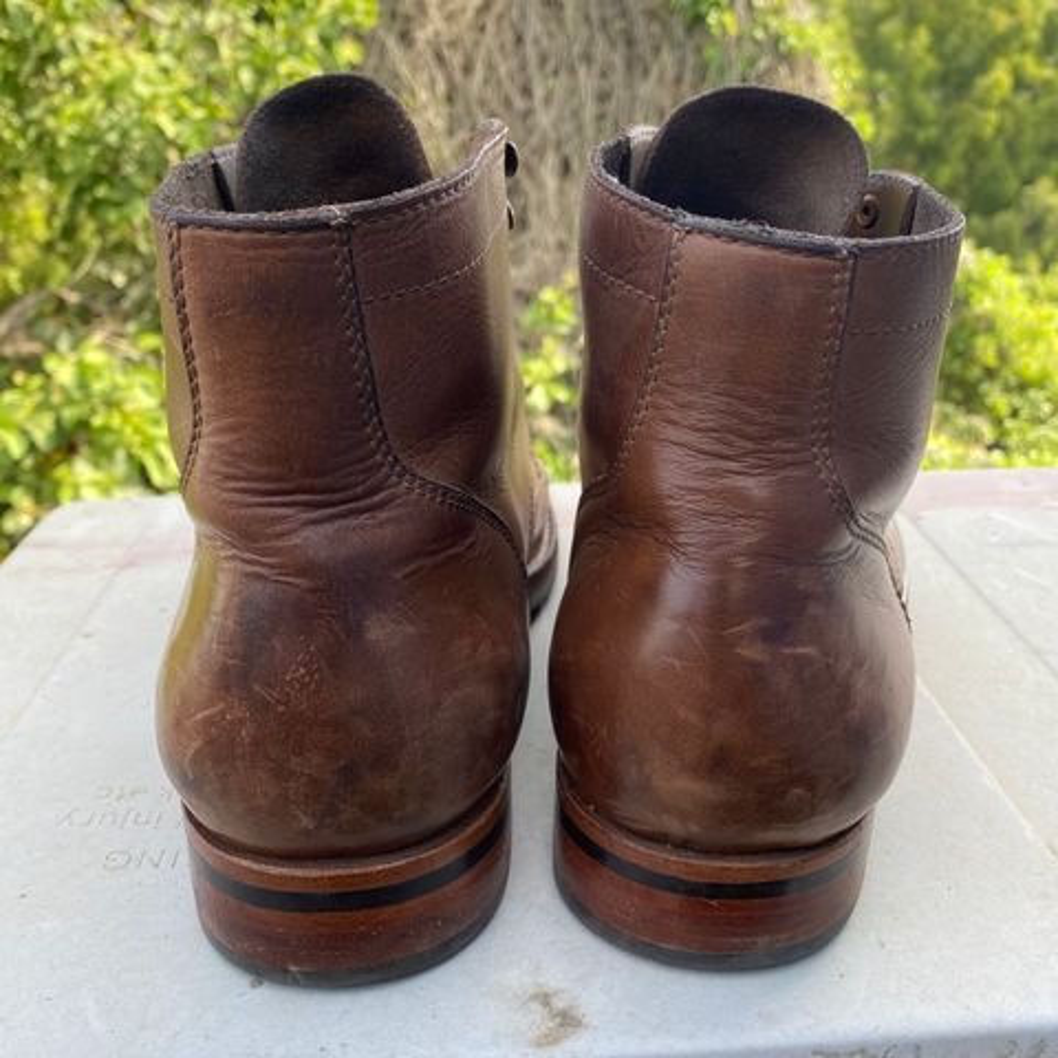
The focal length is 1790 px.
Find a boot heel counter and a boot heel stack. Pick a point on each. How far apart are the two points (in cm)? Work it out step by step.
Boot heel counter: pixel (347, 688), depth: about 36.8 cm
Boot heel stack: pixel (353, 902), depth: about 38.1 cm
Gap in the image plane: about 4.7 cm
Depth gap = 38.1 - 36.8 = 1.3 cm
Straight-line distance = sqrt(gap in the image plane^2 + depth gap^2) = sqrt(4.7^2 + 1.3^2) = 4.9 cm
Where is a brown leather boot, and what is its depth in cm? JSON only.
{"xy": [344, 532], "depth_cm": 36.7}
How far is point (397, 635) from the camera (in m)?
0.37
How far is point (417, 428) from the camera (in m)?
0.37
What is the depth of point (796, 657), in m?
0.37
